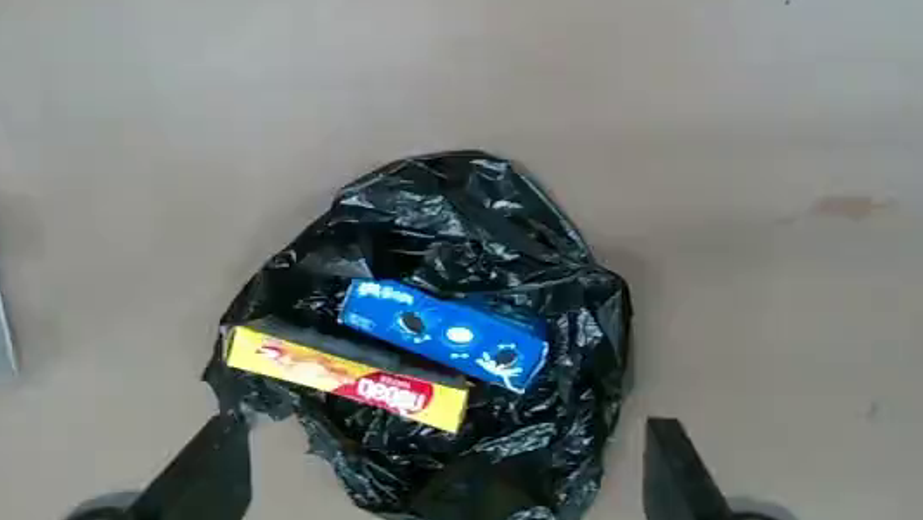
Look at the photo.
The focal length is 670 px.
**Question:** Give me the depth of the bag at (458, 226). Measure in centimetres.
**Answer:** 53.0 centimetres

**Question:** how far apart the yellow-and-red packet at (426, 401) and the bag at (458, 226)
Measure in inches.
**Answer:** 5.9 inches

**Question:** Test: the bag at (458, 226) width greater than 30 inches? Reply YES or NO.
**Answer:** NO

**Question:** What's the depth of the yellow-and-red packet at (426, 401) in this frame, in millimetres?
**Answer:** 556 millimetres

